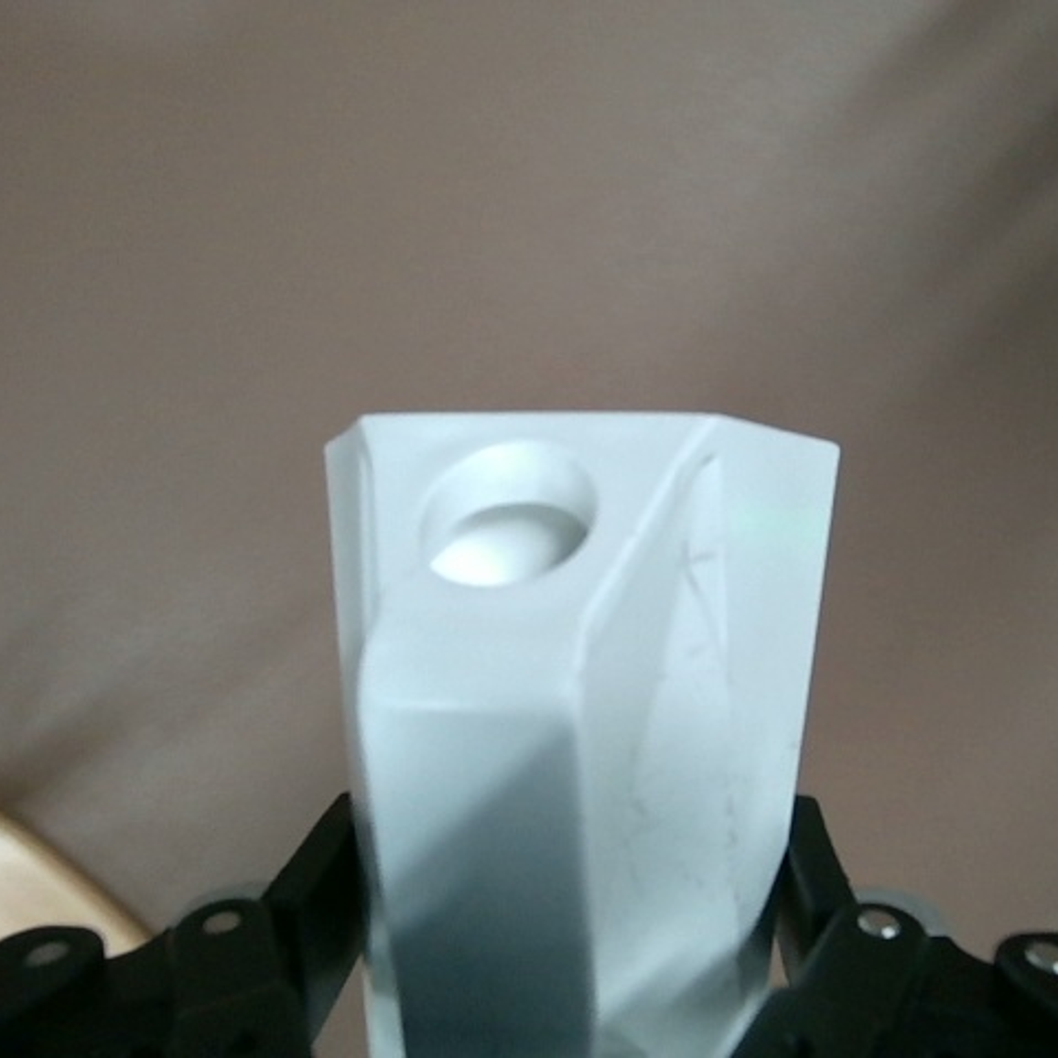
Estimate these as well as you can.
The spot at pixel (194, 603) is 0.0 centimetres above the table.
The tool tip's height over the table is 34.4 centimetres.
